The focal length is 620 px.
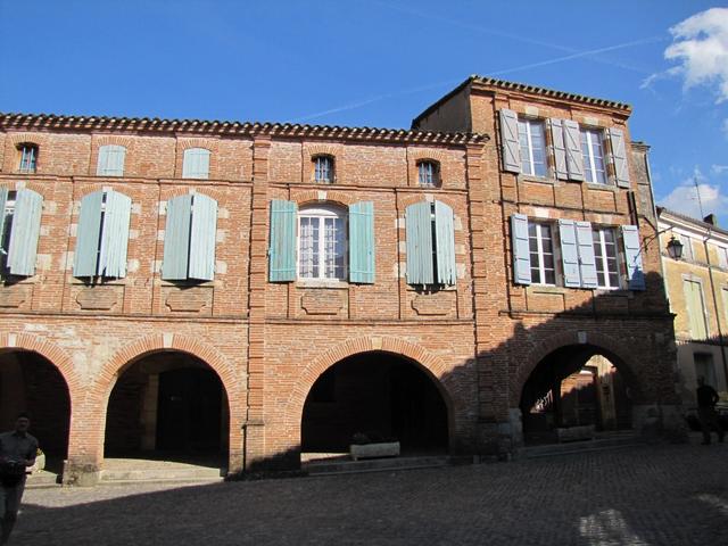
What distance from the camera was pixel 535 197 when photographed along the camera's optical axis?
15766 millimetres

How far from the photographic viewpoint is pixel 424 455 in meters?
14.4

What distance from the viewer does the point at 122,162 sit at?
1414 cm

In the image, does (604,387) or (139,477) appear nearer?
(139,477)

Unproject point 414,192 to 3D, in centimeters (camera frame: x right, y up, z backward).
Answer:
(120, 191, -1485)

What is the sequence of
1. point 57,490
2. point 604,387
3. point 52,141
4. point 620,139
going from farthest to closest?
1. point 604,387
2. point 620,139
3. point 52,141
4. point 57,490

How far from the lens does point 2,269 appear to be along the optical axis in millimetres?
13250

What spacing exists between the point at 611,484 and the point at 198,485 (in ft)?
25.2

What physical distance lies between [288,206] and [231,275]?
6.65 ft

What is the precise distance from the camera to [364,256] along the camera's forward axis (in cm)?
1415

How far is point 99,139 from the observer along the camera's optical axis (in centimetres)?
1420

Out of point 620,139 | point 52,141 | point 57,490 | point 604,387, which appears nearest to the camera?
point 57,490

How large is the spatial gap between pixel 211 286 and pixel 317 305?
7.78ft

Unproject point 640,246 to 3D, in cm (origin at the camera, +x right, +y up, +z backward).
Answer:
(721, 70, -1625)

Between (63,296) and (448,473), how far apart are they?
29.0ft

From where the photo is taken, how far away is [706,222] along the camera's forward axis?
26.3m

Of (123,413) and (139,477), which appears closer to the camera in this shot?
(139,477)

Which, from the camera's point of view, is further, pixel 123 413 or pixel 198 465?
pixel 123 413

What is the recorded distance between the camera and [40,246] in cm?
1343

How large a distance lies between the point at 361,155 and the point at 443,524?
9147 mm

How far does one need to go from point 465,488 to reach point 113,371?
7492 mm

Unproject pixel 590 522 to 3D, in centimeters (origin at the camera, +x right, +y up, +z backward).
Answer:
(296, -326, -815)

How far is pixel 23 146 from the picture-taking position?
1412 centimetres
